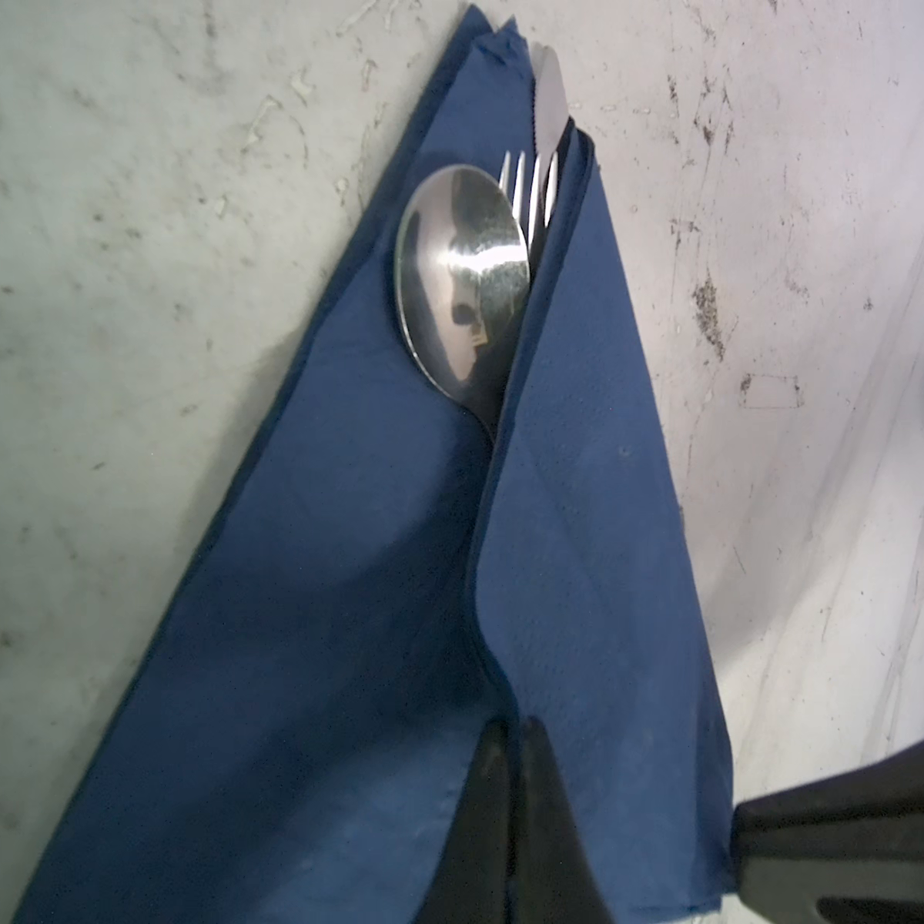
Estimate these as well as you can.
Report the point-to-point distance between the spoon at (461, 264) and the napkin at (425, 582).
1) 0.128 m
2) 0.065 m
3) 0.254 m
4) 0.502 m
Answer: 2
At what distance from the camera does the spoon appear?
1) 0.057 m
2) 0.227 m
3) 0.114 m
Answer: 3
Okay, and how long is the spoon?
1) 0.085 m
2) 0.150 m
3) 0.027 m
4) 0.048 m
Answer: 4
